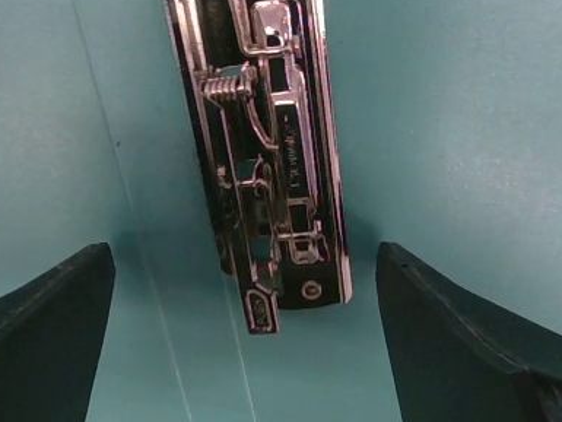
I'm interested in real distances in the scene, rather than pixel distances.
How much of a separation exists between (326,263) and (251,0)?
70 mm

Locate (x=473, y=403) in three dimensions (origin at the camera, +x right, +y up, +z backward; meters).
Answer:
(0.027, -0.027, -0.084)

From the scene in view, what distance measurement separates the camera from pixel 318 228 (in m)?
0.150

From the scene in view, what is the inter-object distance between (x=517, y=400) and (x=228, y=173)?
8.8 centimetres

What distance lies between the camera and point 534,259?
0.163m

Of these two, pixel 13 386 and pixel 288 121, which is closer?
pixel 13 386

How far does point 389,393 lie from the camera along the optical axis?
18.4 centimetres

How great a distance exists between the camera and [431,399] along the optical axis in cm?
10.5

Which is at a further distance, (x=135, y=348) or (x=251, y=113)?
(x=135, y=348)

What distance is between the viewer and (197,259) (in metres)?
0.160

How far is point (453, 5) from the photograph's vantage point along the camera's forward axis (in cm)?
13.1

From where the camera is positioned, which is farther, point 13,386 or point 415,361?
point 415,361

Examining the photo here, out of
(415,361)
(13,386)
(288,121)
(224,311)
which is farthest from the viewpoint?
(224,311)

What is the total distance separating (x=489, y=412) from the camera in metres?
0.077

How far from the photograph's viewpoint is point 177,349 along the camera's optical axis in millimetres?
174

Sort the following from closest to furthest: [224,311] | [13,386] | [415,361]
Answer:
[13,386] → [415,361] → [224,311]

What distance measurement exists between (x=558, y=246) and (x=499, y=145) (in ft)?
0.120

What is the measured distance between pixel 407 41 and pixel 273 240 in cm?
5.9

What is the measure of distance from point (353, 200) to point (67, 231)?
7.8 centimetres

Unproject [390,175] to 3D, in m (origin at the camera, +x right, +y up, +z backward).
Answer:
(0.028, 0.009, -0.150)

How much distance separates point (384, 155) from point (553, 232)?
5.4 cm

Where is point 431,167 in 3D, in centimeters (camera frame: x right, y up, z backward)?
(3.9, 1.1, -14.9)

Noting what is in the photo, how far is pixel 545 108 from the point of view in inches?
5.64
